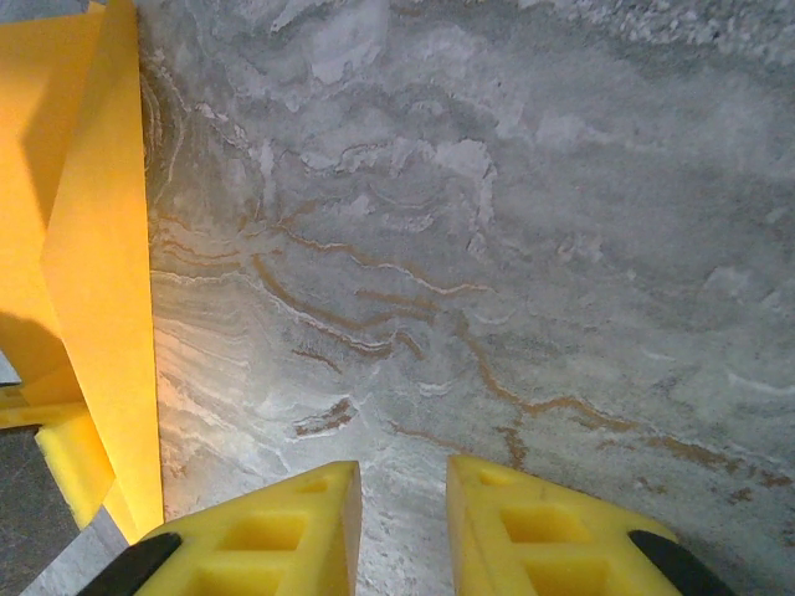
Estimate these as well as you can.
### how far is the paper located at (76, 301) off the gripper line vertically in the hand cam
Up by 0.003 metres

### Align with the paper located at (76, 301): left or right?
Left

